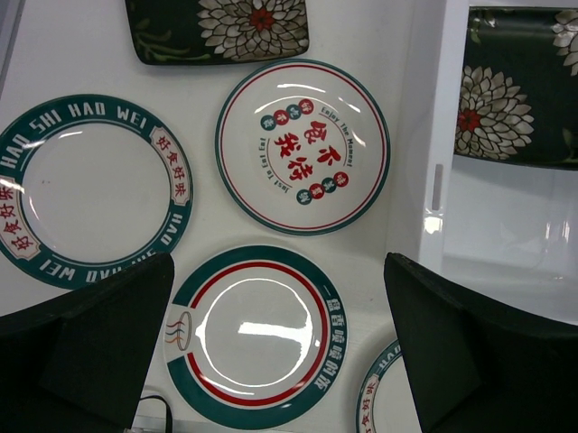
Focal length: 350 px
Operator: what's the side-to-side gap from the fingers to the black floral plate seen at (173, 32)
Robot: It comes to 122 millimeters to the left.
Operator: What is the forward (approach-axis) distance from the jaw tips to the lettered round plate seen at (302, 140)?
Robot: The lettered round plate seen at (302, 140): 248 millimeters.
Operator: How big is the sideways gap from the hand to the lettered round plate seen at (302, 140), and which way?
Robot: Close to 18 millimeters to the right.
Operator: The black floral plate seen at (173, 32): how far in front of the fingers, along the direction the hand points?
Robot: Still 317 millimeters.
